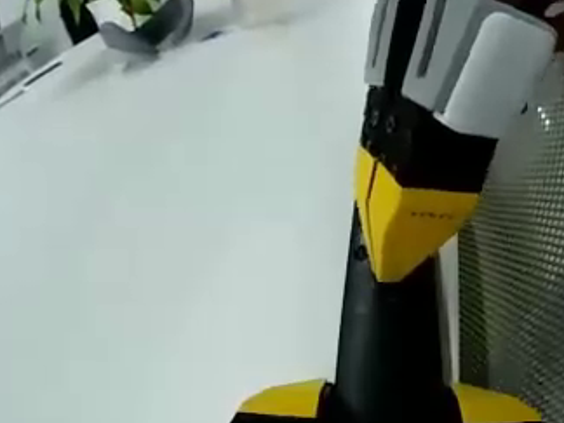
the black remote near <383, 354> z distance from camera: 11cm.
camera-nearest of the point at <105, 157> and the point at <267, 75>: The point at <105, 157>.
camera distance the point at <249, 53> minus the point at <509, 96>: 39cm.
depth of the point at <133, 0>: 54cm.
